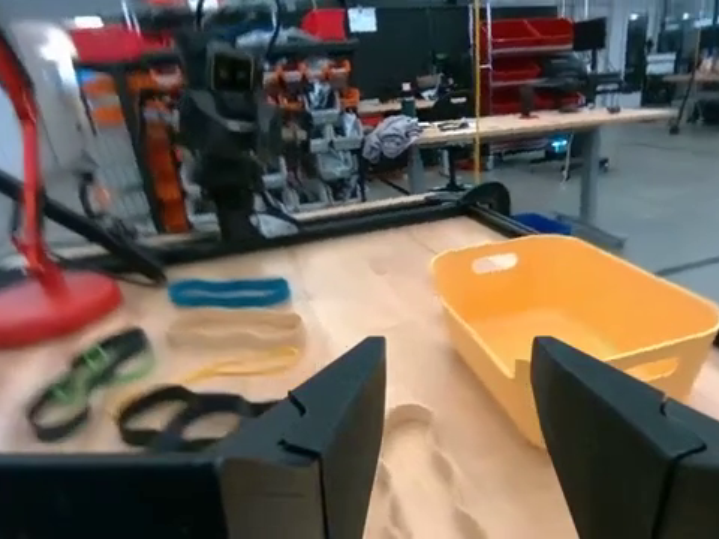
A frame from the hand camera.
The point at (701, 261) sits 2.45 metres from the camera.
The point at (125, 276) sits 0.69 metres from the camera.
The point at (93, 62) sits 2.54 metres from the camera.
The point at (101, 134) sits 2.80 metres from the camera.
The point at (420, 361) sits 0.42 metres from the camera.
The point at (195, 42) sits 0.57 metres from the camera.
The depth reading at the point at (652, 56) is 4.77 metres.
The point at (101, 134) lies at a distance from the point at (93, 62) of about 0.40 metres.
